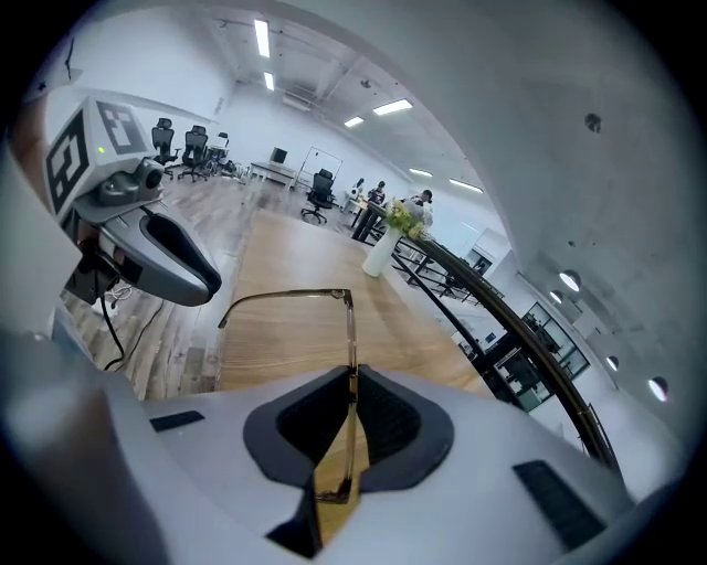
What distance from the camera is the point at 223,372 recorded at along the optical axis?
0.200 m

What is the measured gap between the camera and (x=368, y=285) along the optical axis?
672mm

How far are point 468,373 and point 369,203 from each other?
155.5 cm

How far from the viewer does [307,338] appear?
0.338 meters

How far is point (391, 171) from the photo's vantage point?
17.033 ft

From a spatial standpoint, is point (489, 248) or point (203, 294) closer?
point (203, 294)

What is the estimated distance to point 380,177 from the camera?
5.219 metres

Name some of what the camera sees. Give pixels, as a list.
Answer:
- glasses (350,332)

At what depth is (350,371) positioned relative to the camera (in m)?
0.103

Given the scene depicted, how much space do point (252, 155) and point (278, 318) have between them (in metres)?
6.182

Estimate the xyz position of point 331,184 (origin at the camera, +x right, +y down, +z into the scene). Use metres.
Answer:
(-0.508, -2.248, 3.487)

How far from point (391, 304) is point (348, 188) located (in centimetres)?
564.8

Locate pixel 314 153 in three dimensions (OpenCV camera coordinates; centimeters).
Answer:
(-128.0, -414.7, 450.4)

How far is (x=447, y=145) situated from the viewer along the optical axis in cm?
306.3

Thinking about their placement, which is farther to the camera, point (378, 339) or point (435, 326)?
point (435, 326)

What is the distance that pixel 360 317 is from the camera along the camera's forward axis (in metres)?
0.484

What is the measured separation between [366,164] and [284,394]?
639.8 centimetres

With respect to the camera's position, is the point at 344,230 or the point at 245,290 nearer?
the point at 245,290
